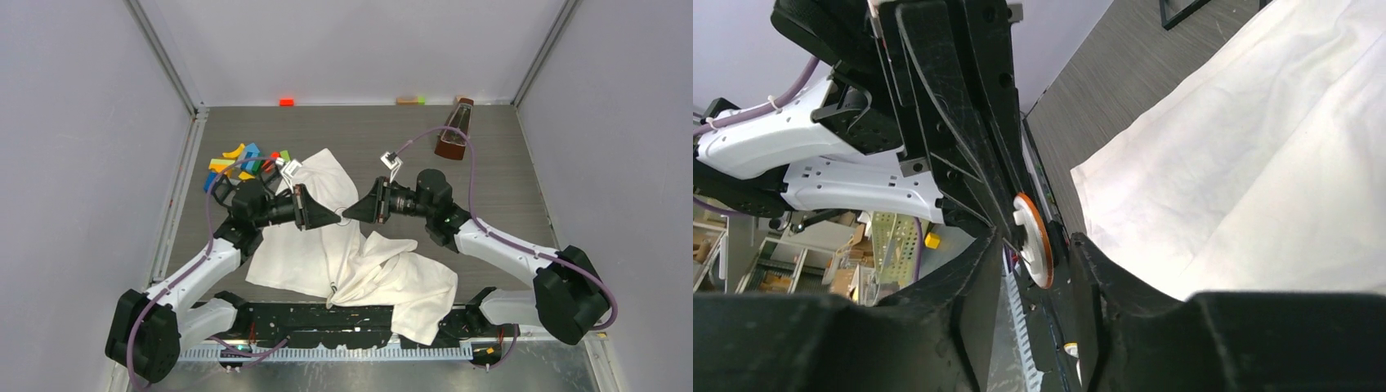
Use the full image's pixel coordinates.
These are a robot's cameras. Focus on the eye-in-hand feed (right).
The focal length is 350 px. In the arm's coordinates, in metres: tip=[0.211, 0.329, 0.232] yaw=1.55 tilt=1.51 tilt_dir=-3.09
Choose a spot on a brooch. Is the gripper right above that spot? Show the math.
Brooch: pixel (1036, 242)
Going straight down, the gripper lands at: (1033, 236)
Gap right in the picture ≈ 0.000 m
Gap up in the picture ≈ -0.002 m
Picture right, in the arm's axes = (cos(yaw), sin(yaw)) = (cos(1.55), sin(1.55)) = (0.021, 1.000)
Picture up, in the arm's axes = (-sin(yaw), cos(yaw)) = (-1.000, 0.021)
Move = gap right * picture right + gap up * picture up = 0.000 * (0.021, 1.000) + (-0.002) * (-1.000, 0.021) = (0.002, 0.000) m
New position = tip + move = (0.211, 0.329) + (0.002, 0.000) = (0.213, 0.329) m
Length of the move = sqrt(0.002^2 + 0.000^2) = 0.002 m
Lined up (within 0.02 m)? 0.002 < 0.02, so yes
